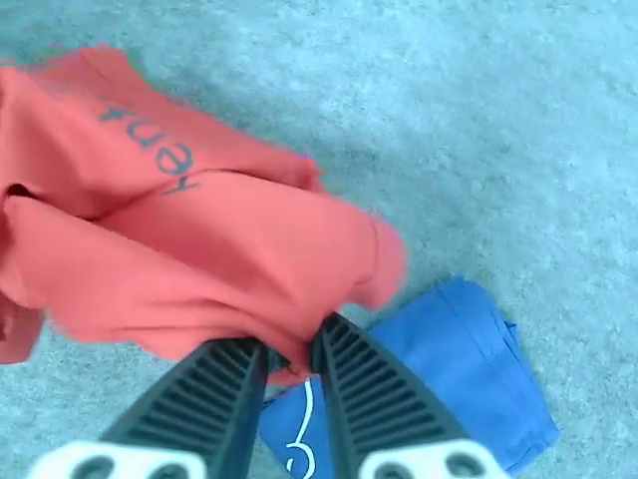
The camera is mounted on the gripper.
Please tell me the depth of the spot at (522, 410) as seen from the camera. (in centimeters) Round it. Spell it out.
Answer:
thirty centimetres
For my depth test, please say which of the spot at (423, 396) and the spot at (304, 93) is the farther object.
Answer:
the spot at (304, 93)
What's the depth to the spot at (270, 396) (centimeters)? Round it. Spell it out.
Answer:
twenty-eight centimetres
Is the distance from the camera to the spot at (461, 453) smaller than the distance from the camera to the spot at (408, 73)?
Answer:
yep
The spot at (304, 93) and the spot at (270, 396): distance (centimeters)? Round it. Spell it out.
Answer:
nineteen centimetres
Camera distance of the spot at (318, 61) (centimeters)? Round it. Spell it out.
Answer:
twenty-seven centimetres
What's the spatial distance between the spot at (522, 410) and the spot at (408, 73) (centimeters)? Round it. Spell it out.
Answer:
twenty-three centimetres
